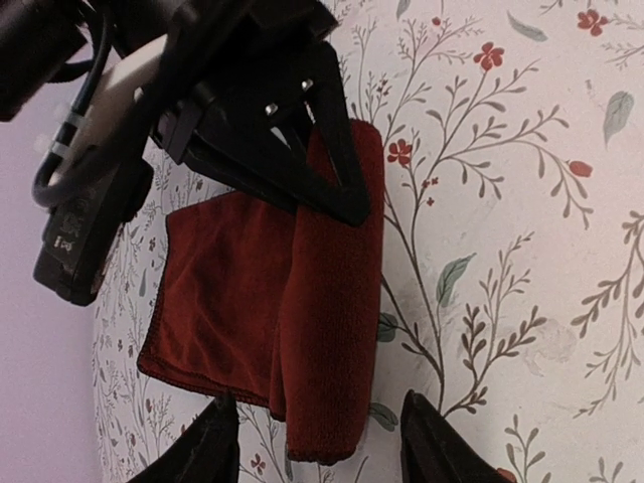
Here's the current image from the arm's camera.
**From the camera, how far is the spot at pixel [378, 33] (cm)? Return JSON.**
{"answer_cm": 20.3}

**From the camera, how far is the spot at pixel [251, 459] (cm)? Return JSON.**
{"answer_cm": 19.2}

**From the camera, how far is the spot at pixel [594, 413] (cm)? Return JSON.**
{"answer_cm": 9.0}

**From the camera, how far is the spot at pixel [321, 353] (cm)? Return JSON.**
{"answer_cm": 12.9}

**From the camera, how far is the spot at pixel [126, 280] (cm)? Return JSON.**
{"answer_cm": 37.9}

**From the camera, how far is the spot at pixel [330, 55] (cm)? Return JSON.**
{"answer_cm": 13.5}

